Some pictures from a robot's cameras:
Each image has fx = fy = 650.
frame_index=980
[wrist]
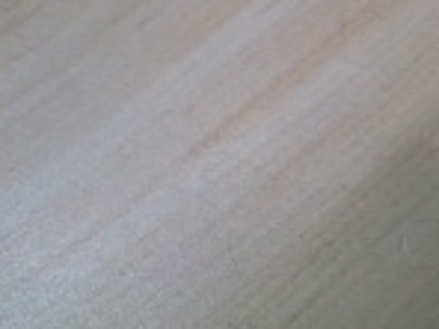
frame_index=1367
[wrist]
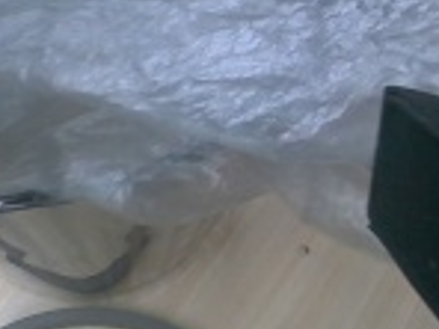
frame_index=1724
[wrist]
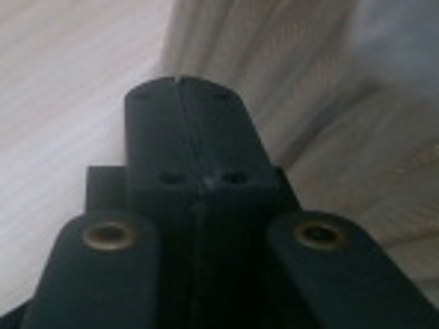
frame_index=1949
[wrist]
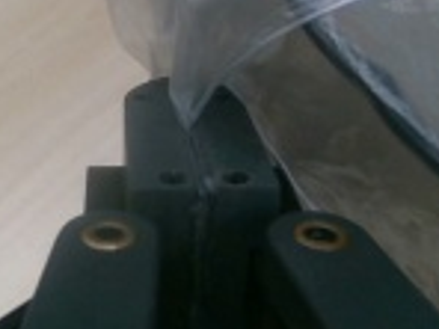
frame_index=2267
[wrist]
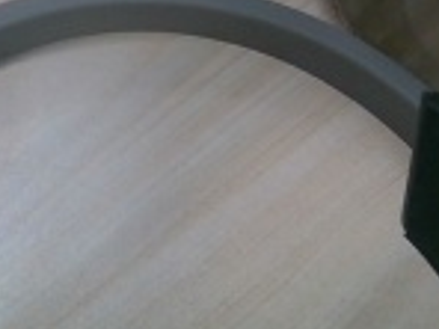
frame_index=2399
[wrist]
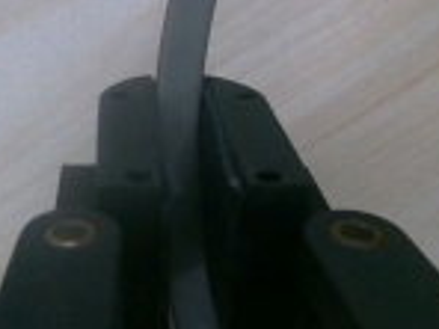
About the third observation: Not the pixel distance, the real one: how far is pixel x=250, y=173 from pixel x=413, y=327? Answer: ~2.9 centimetres
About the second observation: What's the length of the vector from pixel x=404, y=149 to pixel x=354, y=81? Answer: ~5.6 centimetres
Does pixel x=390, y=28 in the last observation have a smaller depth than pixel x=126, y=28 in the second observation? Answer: nope
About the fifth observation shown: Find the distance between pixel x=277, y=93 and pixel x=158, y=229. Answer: ~5.6 centimetres
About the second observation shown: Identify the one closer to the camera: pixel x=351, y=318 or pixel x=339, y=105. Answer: pixel x=339, y=105
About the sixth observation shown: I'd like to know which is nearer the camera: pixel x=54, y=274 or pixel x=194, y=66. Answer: pixel x=54, y=274
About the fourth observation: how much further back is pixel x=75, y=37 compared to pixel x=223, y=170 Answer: ~27.1 centimetres
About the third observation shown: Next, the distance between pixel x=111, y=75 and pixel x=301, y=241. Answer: ~21.0 centimetres
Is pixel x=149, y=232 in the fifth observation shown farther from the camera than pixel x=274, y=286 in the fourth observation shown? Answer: yep
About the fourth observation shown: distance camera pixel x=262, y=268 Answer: ~7.8 centimetres
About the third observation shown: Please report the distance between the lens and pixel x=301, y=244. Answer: ~7.6 centimetres
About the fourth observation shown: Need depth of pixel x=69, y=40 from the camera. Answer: ~35.6 centimetres
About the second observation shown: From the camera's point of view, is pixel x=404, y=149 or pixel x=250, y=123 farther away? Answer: pixel x=250, y=123
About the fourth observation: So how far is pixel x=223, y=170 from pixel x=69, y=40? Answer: ~29.2 centimetres
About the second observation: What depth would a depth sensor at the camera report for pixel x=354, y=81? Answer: ~14.9 centimetres
